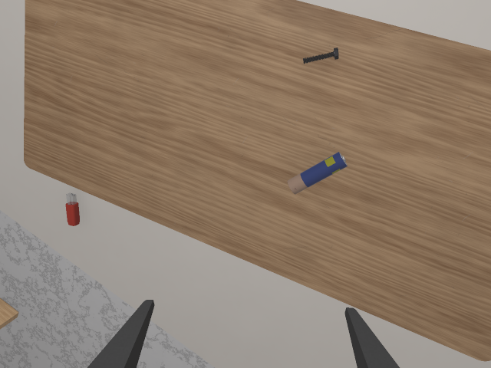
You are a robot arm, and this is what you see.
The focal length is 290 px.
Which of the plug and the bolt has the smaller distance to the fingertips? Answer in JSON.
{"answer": "bolt"}

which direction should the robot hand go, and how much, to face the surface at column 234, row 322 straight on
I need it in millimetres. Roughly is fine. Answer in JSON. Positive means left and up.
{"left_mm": 24, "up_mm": -286}

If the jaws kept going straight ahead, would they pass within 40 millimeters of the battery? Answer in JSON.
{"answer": false}

